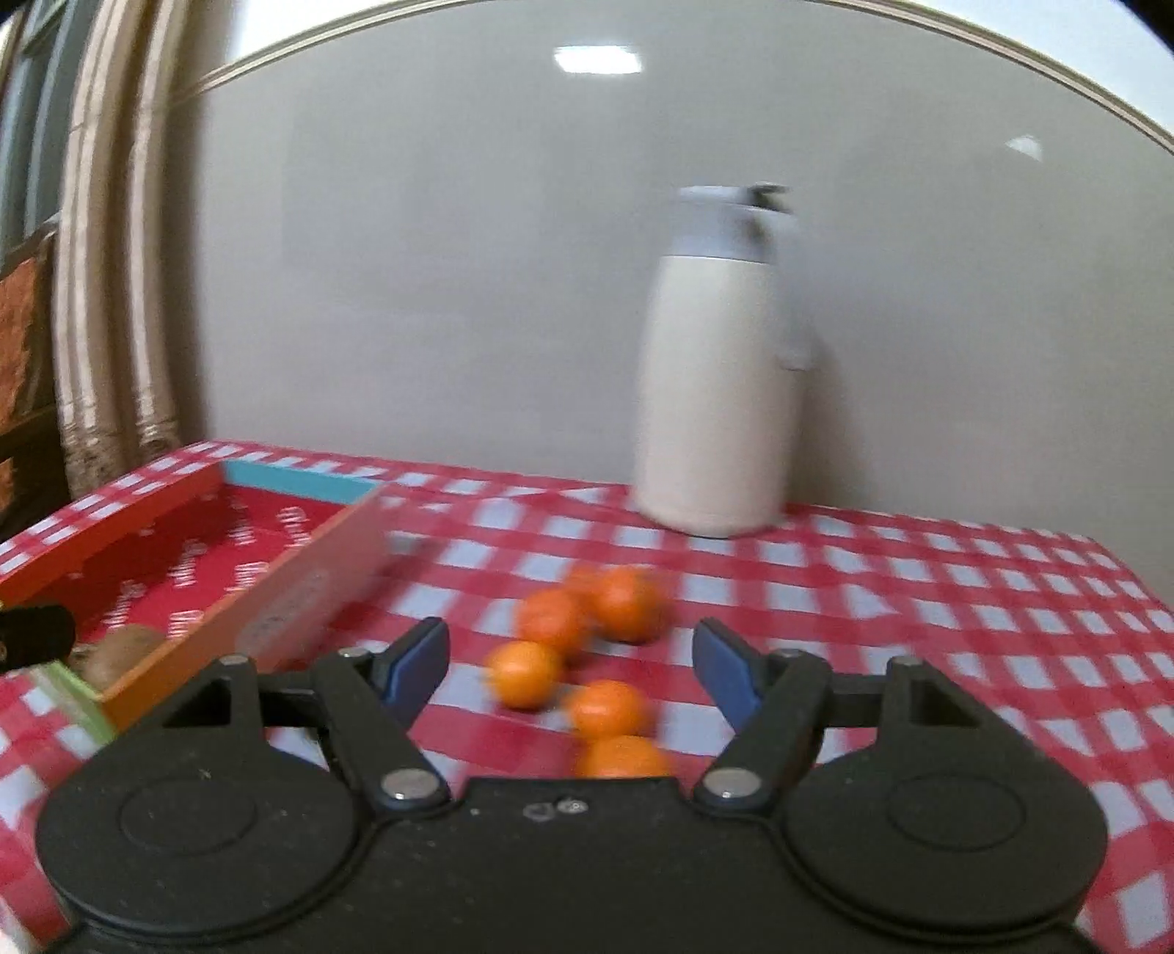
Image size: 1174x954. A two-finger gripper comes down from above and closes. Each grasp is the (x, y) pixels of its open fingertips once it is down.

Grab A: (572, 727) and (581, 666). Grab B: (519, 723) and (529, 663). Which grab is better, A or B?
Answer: B

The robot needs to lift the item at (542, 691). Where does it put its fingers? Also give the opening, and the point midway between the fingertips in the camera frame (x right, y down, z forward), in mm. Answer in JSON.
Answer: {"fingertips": [[512, 738], [564, 659]], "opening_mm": 58, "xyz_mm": [-15, 90, 239]}

